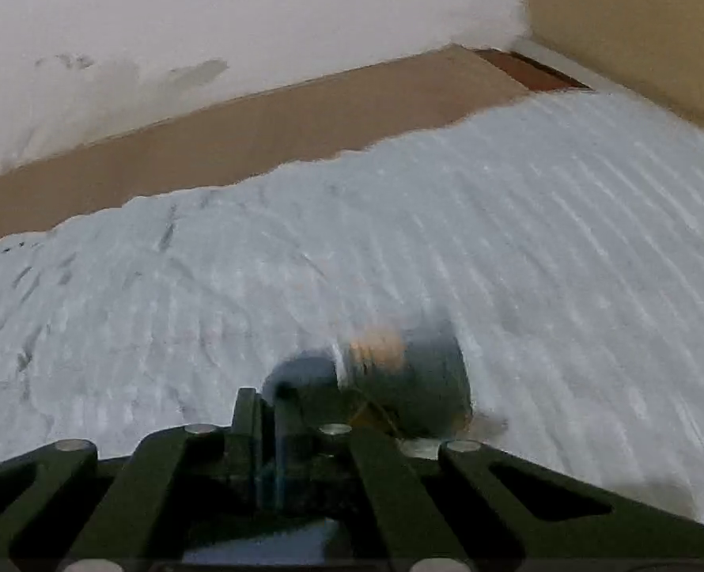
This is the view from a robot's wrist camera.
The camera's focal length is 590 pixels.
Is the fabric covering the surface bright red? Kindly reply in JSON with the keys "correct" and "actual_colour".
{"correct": false, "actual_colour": "pale grey-white"}
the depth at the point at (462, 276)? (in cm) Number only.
37.9
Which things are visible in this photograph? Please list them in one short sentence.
A black gripper, a dark cylindrical object, a pale ribbed fabric, a brown flat surface and walls are visible.
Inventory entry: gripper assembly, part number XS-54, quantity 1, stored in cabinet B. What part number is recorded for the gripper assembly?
XS-54
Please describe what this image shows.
A dark gripper is positioned at a blurred, dark cylindrical object with an orange patch, which lies on a pale, ribbed fabric surface near a wall.
